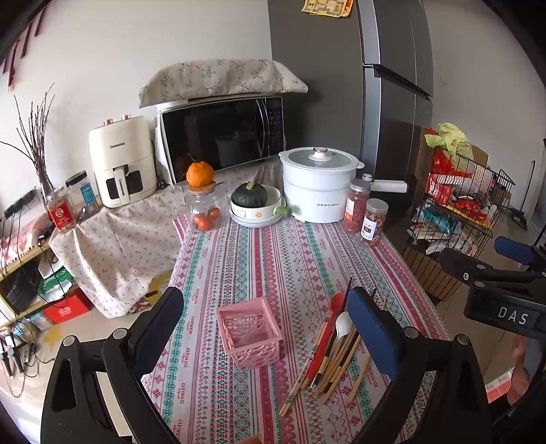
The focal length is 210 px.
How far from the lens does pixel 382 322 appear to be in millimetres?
77

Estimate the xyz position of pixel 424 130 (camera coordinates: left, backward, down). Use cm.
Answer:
(-91.2, -85.2, -57.8)

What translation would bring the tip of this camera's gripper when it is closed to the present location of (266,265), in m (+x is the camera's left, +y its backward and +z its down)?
(0.001, -0.375, 0.050)

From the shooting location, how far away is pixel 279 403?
0.795 feet

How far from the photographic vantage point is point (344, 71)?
0.602 meters

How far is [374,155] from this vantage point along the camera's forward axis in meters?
0.682

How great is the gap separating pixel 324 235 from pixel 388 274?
0.717ft

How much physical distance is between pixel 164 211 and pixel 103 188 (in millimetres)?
255

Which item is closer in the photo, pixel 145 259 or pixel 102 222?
pixel 102 222

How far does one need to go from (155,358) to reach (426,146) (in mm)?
1331

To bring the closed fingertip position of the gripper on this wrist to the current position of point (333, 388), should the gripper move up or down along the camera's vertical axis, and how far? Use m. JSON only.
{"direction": "down", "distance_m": 0.211}

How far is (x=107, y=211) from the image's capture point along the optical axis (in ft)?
1.887

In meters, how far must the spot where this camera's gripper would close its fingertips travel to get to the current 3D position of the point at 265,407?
0.261

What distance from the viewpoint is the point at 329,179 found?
52.6 centimetres

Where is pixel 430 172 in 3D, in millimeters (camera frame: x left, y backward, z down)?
(-541, -516, -190)

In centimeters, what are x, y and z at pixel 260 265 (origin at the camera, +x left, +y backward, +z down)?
(1.4, -50.6, 8.4)

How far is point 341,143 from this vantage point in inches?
31.10

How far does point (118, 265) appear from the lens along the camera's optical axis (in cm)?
64.4

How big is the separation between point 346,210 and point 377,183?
176 millimetres

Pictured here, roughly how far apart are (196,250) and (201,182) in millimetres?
195

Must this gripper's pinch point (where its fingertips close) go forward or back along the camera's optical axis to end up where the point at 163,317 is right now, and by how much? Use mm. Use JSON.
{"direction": "back", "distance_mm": 44}

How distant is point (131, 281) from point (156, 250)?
0.542 ft

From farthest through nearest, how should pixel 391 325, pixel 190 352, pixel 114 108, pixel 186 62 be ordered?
pixel 114 108
pixel 186 62
pixel 190 352
pixel 391 325

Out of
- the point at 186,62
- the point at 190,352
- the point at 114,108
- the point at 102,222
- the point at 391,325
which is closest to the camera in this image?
the point at 391,325

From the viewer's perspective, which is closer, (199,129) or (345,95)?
(199,129)

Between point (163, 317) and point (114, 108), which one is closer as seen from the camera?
point (163, 317)

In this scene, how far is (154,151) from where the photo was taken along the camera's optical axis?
2.220 ft
